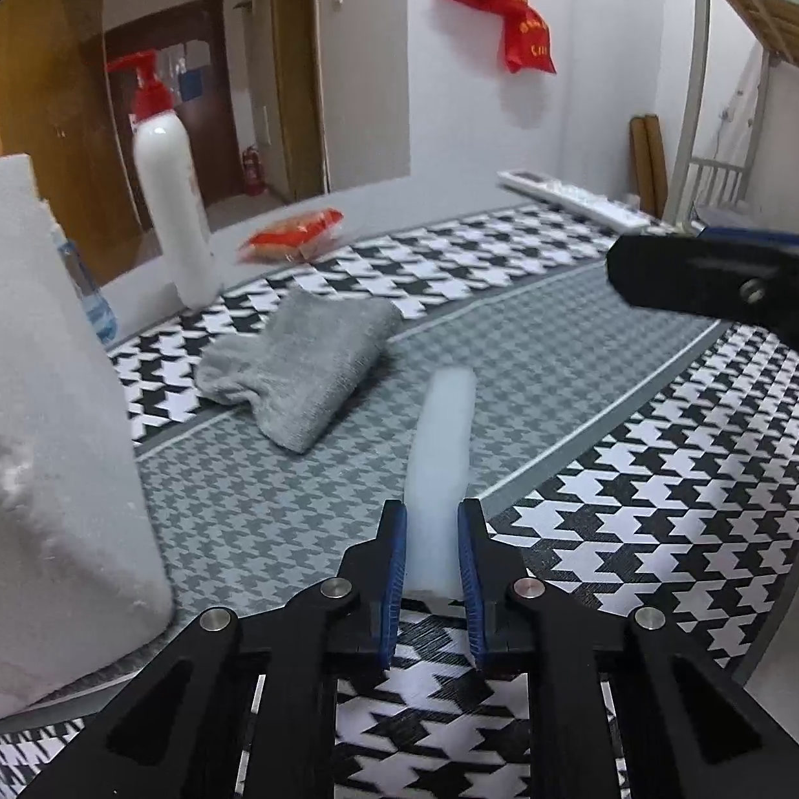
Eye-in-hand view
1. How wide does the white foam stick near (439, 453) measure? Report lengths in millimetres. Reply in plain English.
The white foam stick near (439, 453) is approximately 22 mm in width.
